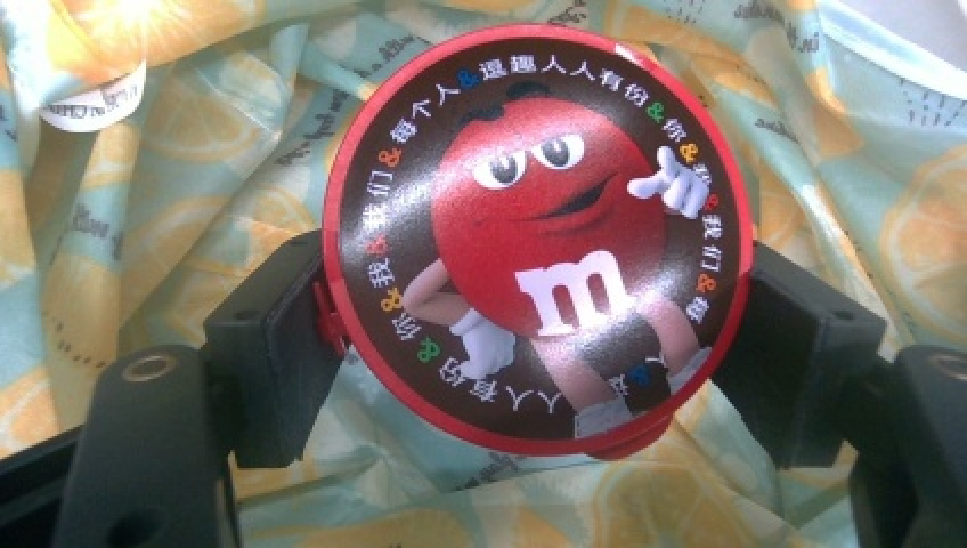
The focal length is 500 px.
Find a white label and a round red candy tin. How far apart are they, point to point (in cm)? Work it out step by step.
White label: at (96, 101), depth ≈ 9.5 cm
Round red candy tin: at (537, 234), depth ≈ 6.5 cm
Offset across the image ≈ 8.7 cm
Depth offset = 9.5 - 6.5 = 3.0 cm
Total distance = sqrt(offset across the image^2 + depth offset^2) = sqrt(8.7^2 + 3.0^2) = 9.2 cm
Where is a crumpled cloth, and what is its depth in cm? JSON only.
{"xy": [147, 147], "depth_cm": 10.8}
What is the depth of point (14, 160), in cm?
8.4
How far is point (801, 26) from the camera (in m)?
0.12
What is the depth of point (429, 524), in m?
0.11
